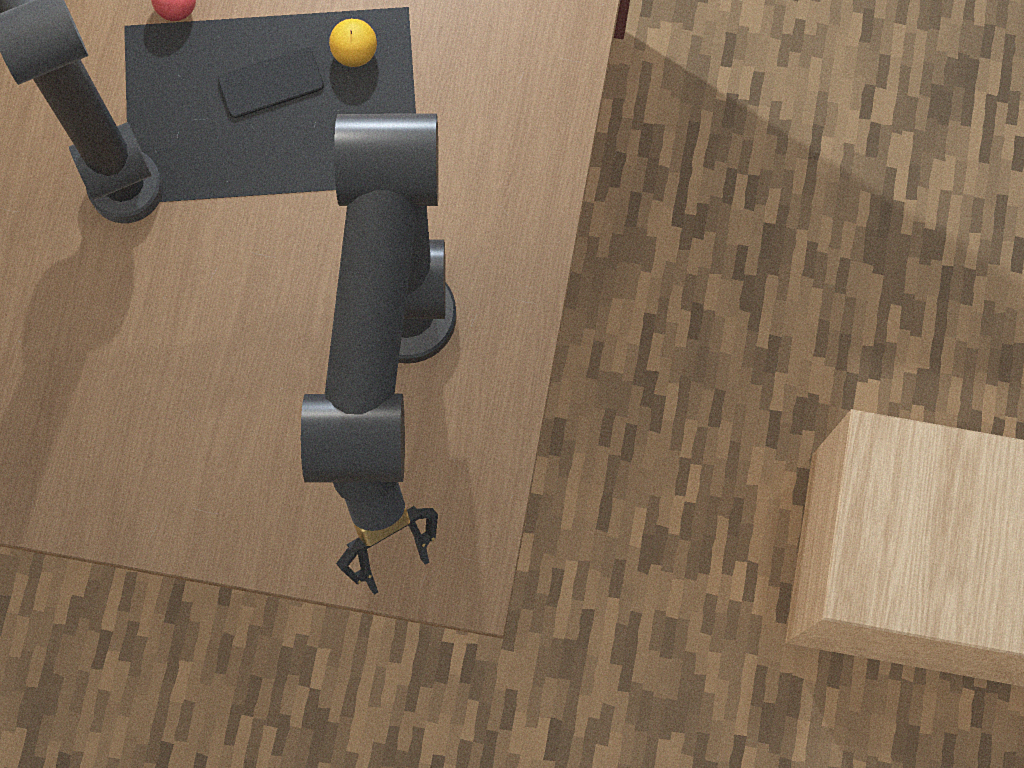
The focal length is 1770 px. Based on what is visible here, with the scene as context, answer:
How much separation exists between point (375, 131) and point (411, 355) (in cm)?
53.8

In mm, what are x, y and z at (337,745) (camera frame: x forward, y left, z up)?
(3272, 323, -670)

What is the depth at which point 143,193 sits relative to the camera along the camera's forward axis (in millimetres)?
2575

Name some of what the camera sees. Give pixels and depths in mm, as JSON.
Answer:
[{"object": "phone", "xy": [270, 82], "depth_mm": 2648}]

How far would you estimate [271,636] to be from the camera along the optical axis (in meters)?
3.32

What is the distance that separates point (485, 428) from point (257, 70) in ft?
2.12

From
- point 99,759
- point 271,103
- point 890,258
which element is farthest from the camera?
point 890,258

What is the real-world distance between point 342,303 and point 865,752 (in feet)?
5.46

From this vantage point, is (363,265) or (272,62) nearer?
(363,265)

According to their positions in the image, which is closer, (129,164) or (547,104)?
(129,164)

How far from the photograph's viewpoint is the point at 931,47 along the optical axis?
11.900ft

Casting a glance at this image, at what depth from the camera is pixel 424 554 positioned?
90.54 inches

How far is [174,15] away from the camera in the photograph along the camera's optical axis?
2636mm

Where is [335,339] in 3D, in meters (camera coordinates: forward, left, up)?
(2.094, 0.209, 0.053)

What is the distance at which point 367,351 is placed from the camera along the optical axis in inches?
81.76

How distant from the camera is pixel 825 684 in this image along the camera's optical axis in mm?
3309

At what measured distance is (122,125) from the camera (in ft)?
8.16

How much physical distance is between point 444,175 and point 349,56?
8.83 inches
